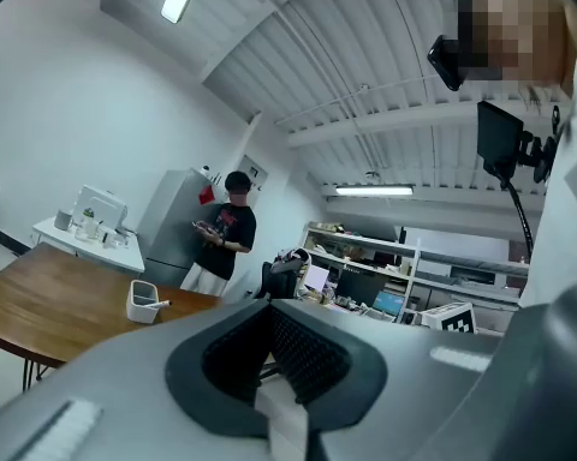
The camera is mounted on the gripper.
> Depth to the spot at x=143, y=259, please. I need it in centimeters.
119.6 cm
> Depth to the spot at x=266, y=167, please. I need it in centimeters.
250.1 cm
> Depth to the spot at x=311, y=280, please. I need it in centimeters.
287.9 cm
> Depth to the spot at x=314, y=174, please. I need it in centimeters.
378.0 cm
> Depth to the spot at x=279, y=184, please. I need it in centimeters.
274.6 cm
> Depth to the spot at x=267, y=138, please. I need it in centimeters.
243.4 cm
